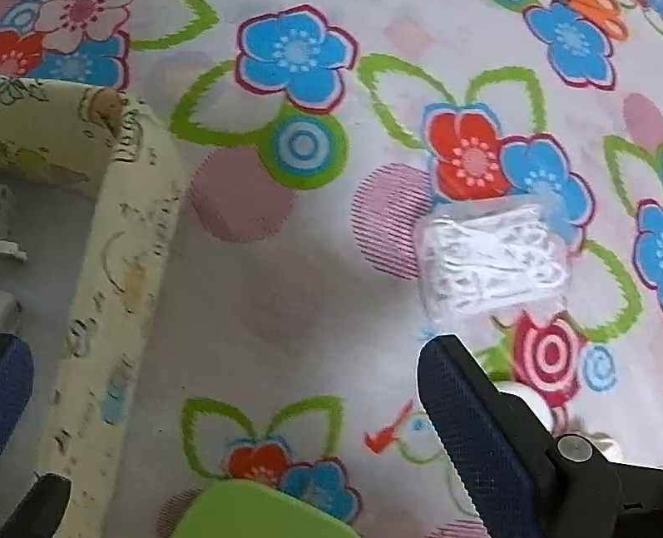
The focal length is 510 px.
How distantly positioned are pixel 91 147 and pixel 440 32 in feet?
0.802

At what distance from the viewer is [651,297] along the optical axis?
29.0 centimetres

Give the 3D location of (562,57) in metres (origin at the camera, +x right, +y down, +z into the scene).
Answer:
(0.179, -0.146, 0.331)

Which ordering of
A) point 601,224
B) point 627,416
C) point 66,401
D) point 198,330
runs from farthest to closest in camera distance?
point 601,224
point 627,416
point 198,330
point 66,401

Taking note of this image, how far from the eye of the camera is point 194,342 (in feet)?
0.794

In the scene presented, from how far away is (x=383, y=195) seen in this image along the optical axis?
0.278 m

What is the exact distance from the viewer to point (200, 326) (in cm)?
24.5

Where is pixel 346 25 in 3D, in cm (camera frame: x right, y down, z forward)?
(1.5, -15.6, 30.7)

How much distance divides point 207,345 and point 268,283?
0.043m

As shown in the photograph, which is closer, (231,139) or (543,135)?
(231,139)

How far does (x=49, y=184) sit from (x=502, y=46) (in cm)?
30.7

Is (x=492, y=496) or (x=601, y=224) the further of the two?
(x=601, y=224)

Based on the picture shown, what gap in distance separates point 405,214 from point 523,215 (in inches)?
2.62

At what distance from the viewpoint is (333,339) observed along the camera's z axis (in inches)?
9.98

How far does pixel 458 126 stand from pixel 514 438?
24.5 cm

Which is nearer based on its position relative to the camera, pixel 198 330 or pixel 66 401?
pixel 66 401

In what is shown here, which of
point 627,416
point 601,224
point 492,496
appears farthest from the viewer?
point 601,224

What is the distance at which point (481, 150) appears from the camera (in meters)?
0.295

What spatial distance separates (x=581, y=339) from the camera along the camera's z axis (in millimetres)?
275

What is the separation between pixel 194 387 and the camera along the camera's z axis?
0.236 meters

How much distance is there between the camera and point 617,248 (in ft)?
0.967

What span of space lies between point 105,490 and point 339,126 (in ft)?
0.736

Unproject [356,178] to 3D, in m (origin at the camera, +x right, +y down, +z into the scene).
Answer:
(0.014, -0.049, 0.278)
